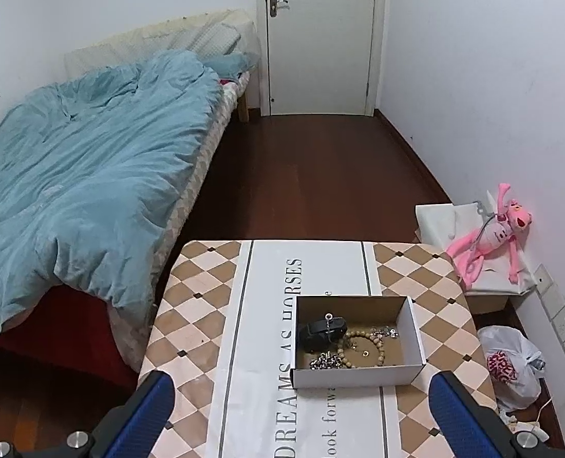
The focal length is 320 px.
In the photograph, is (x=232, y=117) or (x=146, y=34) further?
(x=232, y=117)

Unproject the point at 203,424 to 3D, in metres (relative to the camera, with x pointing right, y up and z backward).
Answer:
(-0.116, -0.270, -0.371)

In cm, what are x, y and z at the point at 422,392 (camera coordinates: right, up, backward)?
(21.2, -24.0, -39.3)

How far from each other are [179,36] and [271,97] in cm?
90.9

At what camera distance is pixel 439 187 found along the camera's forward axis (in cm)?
153.3

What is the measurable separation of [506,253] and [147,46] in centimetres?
254.1

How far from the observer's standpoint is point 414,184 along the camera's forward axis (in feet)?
5.529

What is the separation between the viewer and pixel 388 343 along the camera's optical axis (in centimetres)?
46.2

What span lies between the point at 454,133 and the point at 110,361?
5.278 feet

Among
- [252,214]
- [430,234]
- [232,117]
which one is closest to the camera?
[430,234]

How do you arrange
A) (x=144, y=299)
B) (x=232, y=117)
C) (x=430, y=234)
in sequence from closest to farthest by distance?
(x=144, y=299), (x=430, y=234), (x=232, y=117)

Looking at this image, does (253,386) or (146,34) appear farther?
(146,34)

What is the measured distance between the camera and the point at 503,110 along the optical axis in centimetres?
91.9

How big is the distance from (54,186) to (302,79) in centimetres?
205.6

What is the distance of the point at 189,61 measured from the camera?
151.9cm

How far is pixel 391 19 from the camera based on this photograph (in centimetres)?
185.8

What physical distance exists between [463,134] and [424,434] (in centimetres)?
131.6

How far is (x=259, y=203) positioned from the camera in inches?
61.28

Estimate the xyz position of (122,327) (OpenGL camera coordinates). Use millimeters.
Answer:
(-323, -184, -549)

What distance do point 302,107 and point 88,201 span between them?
2.247 metres

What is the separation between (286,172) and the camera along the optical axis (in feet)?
5.848

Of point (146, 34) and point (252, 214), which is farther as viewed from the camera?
point (146, 34)

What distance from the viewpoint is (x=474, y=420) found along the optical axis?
0.219ft
